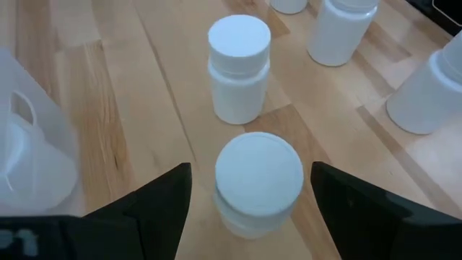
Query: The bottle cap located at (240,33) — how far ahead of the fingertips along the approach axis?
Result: 4.5 centimeters forward.
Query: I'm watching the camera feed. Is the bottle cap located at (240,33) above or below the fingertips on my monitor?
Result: Above.
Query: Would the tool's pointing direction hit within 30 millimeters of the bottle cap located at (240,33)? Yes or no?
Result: no
